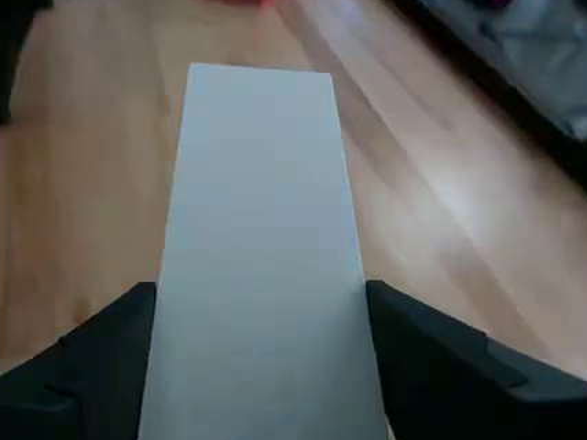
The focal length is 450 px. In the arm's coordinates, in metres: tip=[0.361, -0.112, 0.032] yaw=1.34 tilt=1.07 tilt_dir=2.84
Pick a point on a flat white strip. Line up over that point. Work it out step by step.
Flat white strip: pixel (259, 191)
Going straight down, the gripper lands at: (274, 308)
Error right in the image ≈ -0.007 m
Error up in the image ≈ 0.019 m
Image right, in the arm's axes = (cos(yaw), sin(yaw)) = (cos(1.34), sin(1.34)) = (0.229, 0.973)
Image up, in the arm's axes = (-sin(yaw), cos(yaw)) = (-0.973, 0.229)
Move = error right × image right + error up × image up = -0.007 × (0.229, 0.973) + 0.019 × (-0.973, 0.229) = (-0.020, -0.002) m
New position = tip + move = (0.361, -0.112) + (-0.020, -0.002) = (0.341, -0.114) m
Distance to move = √((-0.020)² + (-0.002)²) = 0.02010 m
Lined up already (within 0.02 m)? 0.02010 ≥ 0.02, so no
